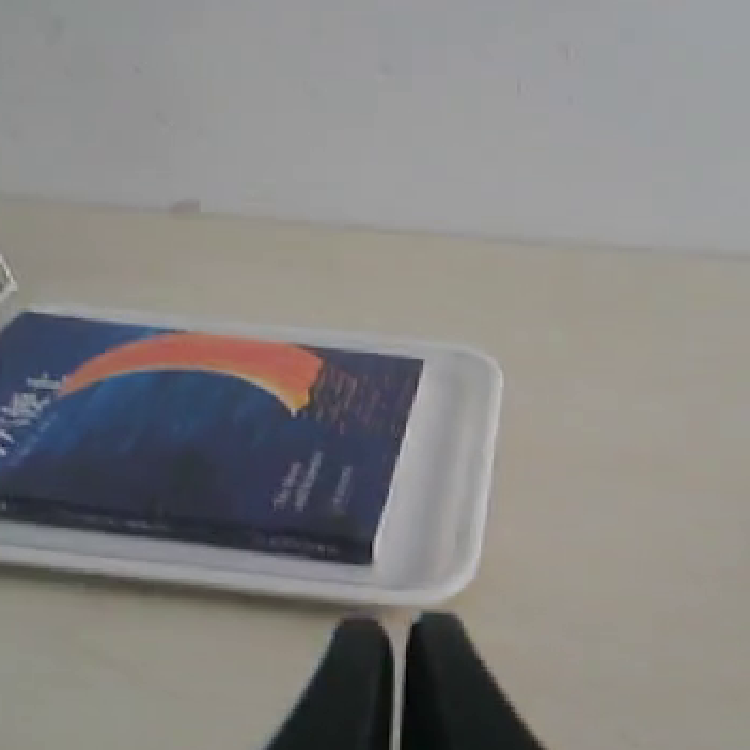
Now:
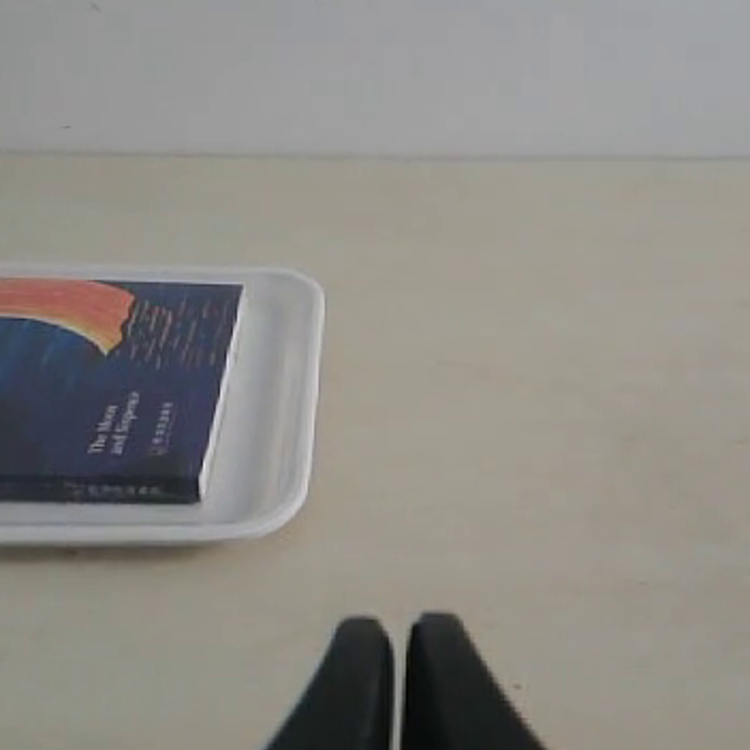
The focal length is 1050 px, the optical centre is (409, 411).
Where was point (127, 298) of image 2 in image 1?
[316, 362]
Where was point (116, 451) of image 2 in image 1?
[297, 507]
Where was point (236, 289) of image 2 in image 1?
[418, 363]
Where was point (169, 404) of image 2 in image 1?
[349, 468]
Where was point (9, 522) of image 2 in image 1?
[194, 564]
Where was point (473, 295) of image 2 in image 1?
[651, 389]
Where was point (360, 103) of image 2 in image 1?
[550, 193]
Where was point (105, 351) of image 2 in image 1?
[293, 411]
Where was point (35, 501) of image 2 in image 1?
[218, 547]
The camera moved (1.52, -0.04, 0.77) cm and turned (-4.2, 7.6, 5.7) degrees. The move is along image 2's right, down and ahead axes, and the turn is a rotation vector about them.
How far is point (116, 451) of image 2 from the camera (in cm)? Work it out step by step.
In image 1: (297, 507)
Lens distortion: small
With the camera's turn undone = (297, 507) rotated by (4.2, -7.6, -5.7) degrees = (161, 449)
Shift in x = 161 - 116 = 45 px
Pixels from centre = 161 - 409 = -248 px
Depth = (focal length · move right - pixels from centre · move ahead) / shift = (1050 · 1.52 - (-248) · 0.77) / 45 = (1596 - (-190.96)) / 45 = 1786.96 / 45 = 39.7 cm
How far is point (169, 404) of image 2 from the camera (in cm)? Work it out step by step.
In image 1: (349, 468)
Lens distortion: small
With the camera's turn undone = (349, 468) rotated by (4.2, -7.6, -5.7) degrees = (210, 404)
Shift in x = 210 - 169 = 41 px
Pixels from centre = 210 - 409 = -199 px
Depth = (focal length · move right - pixels from centre · move ahead) / shift = (1050 · 1.52 - (-199) · 0.77) / 41 = (1596 - (-153.23)) / 41 = 1749.23 / 41 = 42.7 cm
